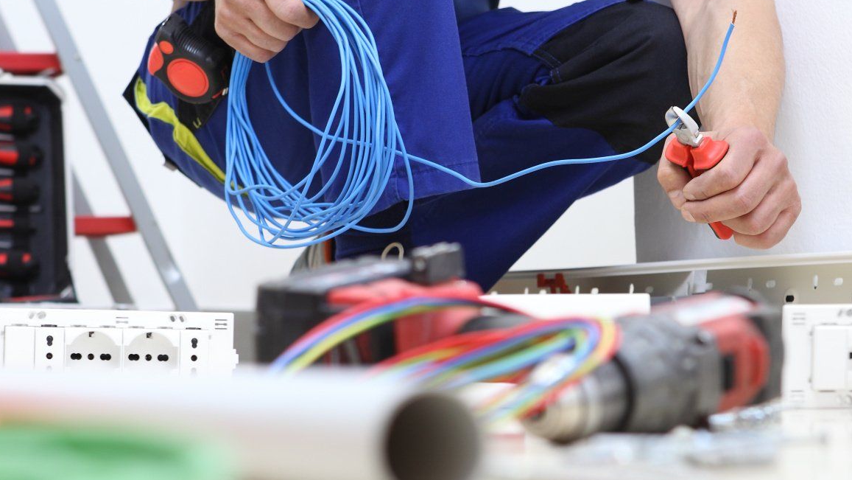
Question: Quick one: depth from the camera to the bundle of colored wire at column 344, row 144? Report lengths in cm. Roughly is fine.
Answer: approximately 135 cm

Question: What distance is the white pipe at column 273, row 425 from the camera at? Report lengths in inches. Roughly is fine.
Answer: approximately 28 in

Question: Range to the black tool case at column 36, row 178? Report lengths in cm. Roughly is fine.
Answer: approximately 214 cm

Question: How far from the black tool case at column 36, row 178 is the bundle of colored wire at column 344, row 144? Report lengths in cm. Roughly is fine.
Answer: approximately 93 cm

